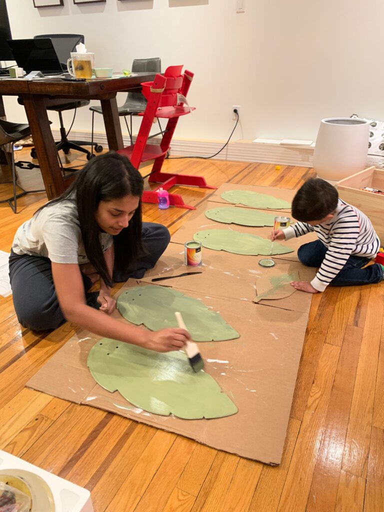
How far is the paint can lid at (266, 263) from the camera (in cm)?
182.4
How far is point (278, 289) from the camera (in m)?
1.649
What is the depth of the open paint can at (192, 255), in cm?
178.8
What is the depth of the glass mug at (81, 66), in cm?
218.6
